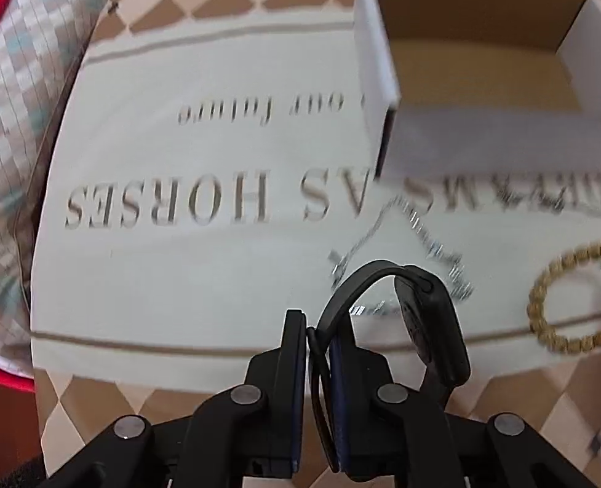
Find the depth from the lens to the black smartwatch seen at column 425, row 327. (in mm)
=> 113
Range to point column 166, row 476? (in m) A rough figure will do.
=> 0.07
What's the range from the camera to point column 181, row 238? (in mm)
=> 213
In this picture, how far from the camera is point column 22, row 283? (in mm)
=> 263
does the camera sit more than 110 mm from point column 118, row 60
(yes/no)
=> yes
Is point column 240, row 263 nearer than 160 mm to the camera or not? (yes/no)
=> no
